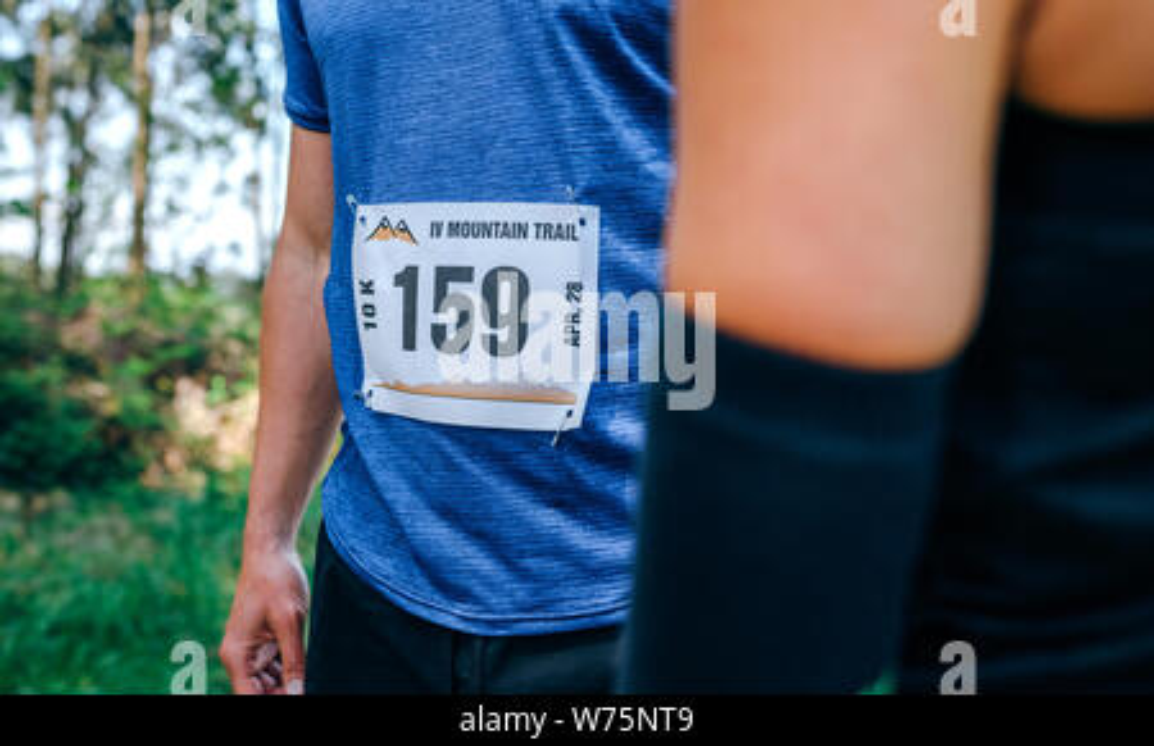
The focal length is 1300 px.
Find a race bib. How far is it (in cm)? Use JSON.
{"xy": [478, 311], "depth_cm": 112.5}
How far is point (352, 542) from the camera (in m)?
1.193
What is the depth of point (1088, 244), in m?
0.690
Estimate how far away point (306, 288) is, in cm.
135.8
